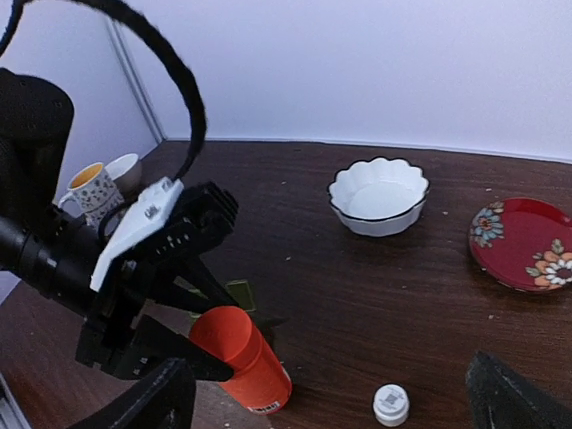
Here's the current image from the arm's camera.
The small white bottle at (390, 399) is the target. Which way does the red plate at (525, 241) have to move in the image to reach it, right or left?
A) right
B) left
=> B
Is the small white bottle at (390, 399) closer to the camera or farther from it than the red plate at (525, 241)?
A) farther
B) closer
=> B
Horizontally in the image, which side of the orange bottle at (225, 332) is the gripper on?
A) left
B) right
=> B
How does the red plate at (525, 241) compare with the orange bottle at (225, 332) in distance from the camera? Choose farther or closer.
A) farther
B) closer
=> A
